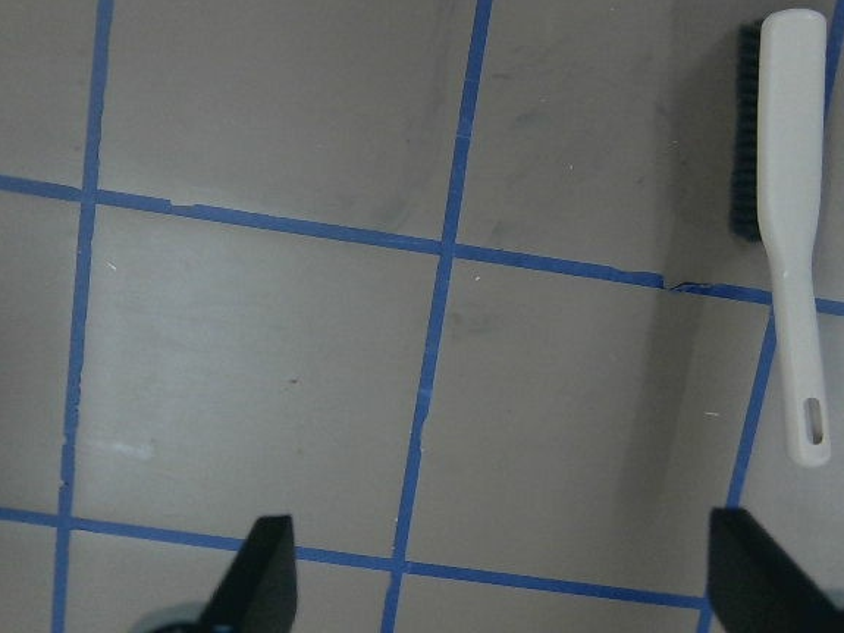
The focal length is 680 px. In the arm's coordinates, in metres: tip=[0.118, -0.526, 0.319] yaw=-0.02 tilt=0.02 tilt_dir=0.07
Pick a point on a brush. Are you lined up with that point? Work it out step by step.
Brush: pixel (783, 49)
Where the gripper would land: (457, 322)
Offset right in the image: about 0.198 m
Offset up in the image: about 0.171 m
Image right, in the arm's axes = (cos(yaw), sin(yaw)) = (cos(-0.02), sin(-0.02)) = (1.000, -0.020)
Image up, in the arm's axes = (-sin(yaw), cos(yaw)) = (0.020, 1.000)
Move = offset right * image right + offset up * image up = 0.198 * (1.000, -0.020) + 0.171 * (0.020, 1.000) = (0.201, 0.167) m
Target = tip + move = (0.118, -0.526) + (0.201, 0.167) = (0.319, -0.359) m
Distance to move = sqrt(0.201^2 + 0.167^2) = 0.261 m
Lined up (within 0.02 m)? 0.261 >= 0.02, so no
